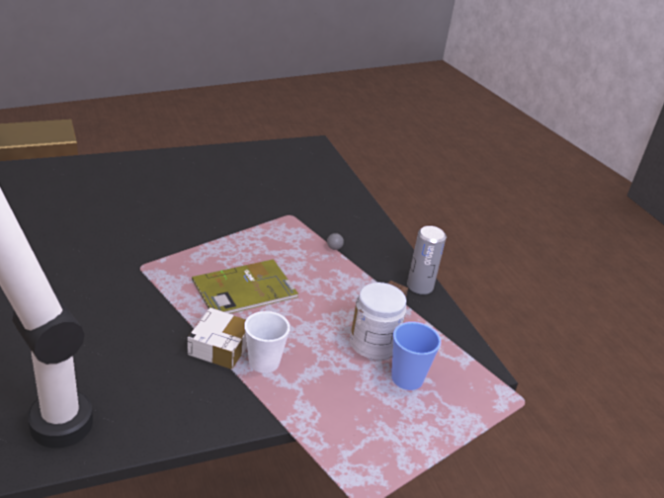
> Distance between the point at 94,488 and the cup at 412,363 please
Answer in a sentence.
A string stretched from the point at 94,488 to the cup at 412,363 would measure 1.03 m.
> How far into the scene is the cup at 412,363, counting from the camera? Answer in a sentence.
Relative to the camera, the cup at 412,363 sits at a depth of 1.23 m.
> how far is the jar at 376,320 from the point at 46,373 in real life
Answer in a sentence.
Measured in 3D, the distance from the point at 46,373 to the jar at 376,320 is 0.53 m.
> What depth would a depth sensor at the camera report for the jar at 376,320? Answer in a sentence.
Along the camera's viewing axis, the jar at 376,320 is 1.27 m out.
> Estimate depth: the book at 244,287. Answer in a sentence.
The camera depth at the book at 244,287 is 1.43 m.
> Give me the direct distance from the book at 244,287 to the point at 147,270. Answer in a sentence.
The distance from the book at 244,287 to the point at 147,270 is 0.20 m.
